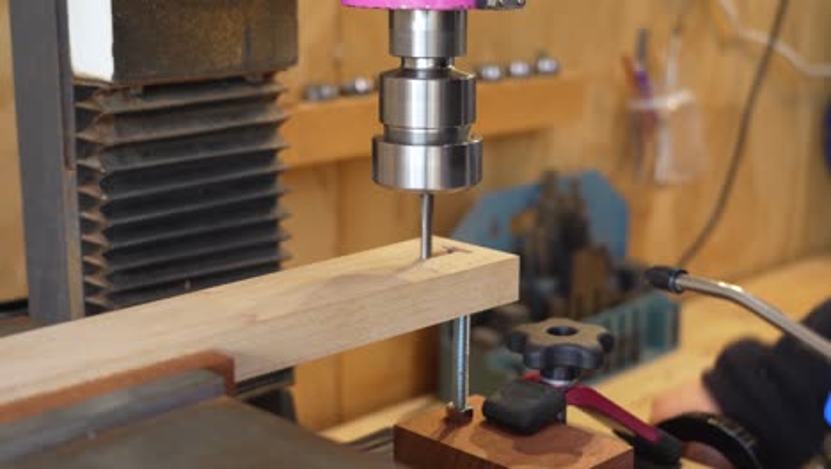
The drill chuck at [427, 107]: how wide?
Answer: Something like 50 millimetres.
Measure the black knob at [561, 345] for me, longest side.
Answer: 60 millimetres.
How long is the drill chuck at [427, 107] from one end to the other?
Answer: Looks like 97 millimetres.
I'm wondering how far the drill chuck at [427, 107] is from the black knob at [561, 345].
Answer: ~166 millimetres
